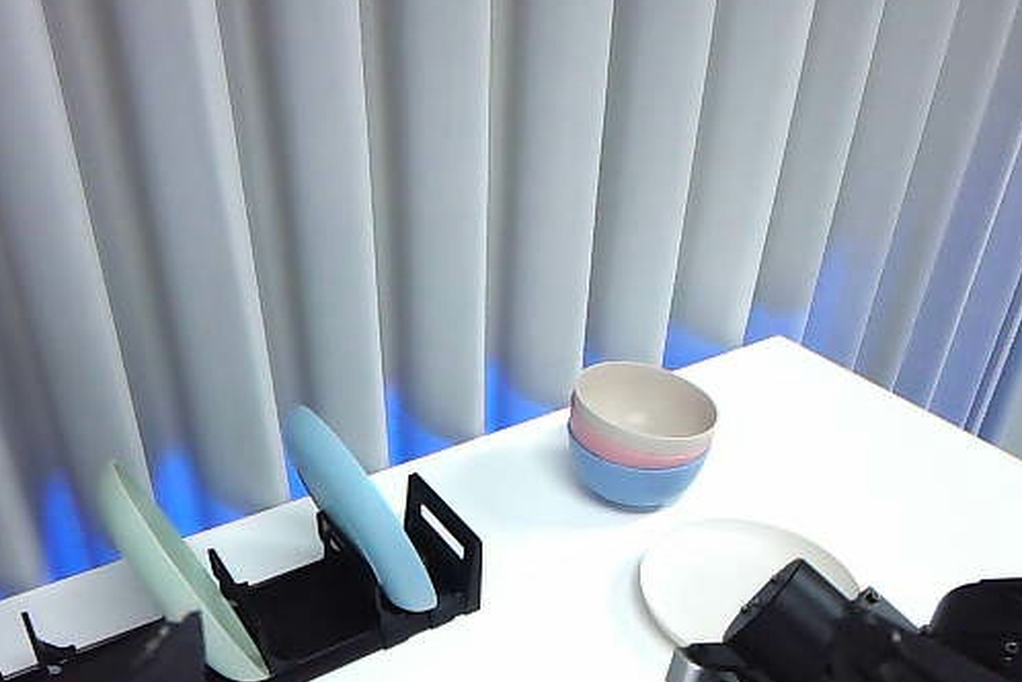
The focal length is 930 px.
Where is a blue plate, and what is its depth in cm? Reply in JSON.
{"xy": [339, 489], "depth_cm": 70.6}
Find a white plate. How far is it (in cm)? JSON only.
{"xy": [704, 572], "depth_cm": 90.3}
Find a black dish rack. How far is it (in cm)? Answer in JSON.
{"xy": [312, 619], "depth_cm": 79.6}
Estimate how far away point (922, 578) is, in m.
0.929
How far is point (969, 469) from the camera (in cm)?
110.2
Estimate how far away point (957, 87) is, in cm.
124.2
